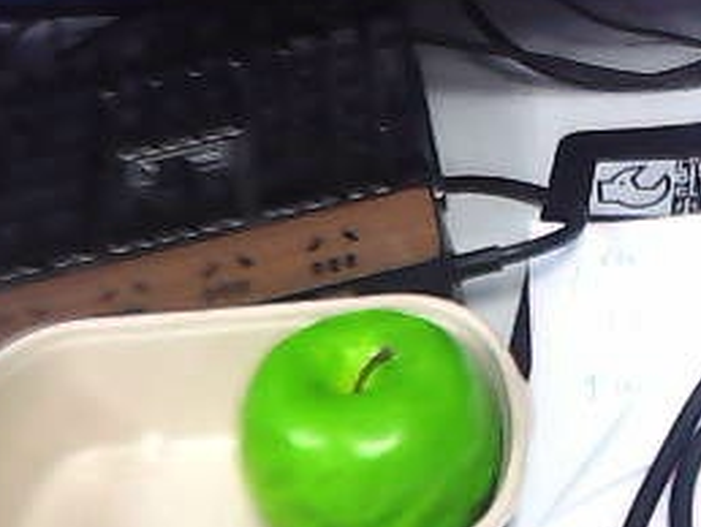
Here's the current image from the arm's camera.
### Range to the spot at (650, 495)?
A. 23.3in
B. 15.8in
B

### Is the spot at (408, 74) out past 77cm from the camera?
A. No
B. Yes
A

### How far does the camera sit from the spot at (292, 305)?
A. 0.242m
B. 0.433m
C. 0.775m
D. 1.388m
B

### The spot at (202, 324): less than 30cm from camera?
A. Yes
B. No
B

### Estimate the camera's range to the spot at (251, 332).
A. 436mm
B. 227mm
A

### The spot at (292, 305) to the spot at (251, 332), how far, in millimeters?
17mm

